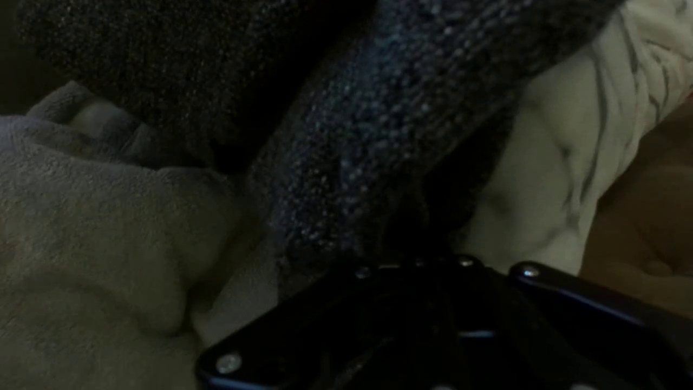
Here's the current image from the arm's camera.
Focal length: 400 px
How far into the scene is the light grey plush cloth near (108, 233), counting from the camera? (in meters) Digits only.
0.219
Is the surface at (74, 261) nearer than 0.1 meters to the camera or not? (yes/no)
No.
